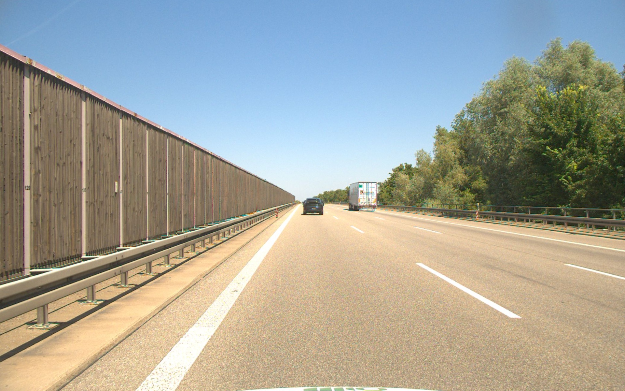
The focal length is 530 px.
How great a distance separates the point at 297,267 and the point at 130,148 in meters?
4.69

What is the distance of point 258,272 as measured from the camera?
1108cm

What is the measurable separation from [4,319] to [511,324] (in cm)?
562

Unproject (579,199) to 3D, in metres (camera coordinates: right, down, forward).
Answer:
(17.28, 0.47, 34.66)

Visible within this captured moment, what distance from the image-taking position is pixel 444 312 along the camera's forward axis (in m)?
7.38

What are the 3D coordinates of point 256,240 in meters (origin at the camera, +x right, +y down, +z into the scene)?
(-2.30, 1.72, 19.73)

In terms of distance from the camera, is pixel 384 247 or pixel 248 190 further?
pixel 248 190

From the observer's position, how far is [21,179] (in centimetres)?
756

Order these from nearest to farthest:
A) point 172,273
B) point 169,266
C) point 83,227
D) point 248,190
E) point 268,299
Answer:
point 268,299 → point 83,227 → point 172,273 → point 169,266 → point 248,190

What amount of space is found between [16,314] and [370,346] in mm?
3386

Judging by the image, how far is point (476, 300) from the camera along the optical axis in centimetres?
823

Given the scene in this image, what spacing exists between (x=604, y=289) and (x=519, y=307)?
289 centimetres

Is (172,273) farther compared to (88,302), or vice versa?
(172,273)

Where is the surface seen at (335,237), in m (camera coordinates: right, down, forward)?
(0.75, 1.77, 21.59)

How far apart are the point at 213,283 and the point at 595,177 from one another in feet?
92.8

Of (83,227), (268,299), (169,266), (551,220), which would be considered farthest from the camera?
(551,220)

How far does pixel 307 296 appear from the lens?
27.6 ft

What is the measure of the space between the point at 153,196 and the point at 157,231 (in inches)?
38.4

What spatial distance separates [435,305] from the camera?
769cm

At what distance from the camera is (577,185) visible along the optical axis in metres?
32.2

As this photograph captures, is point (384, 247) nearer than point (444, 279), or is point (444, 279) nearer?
point (444, 279)

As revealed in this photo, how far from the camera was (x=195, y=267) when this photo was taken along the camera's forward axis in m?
11.1

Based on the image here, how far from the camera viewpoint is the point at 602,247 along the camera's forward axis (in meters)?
18.6
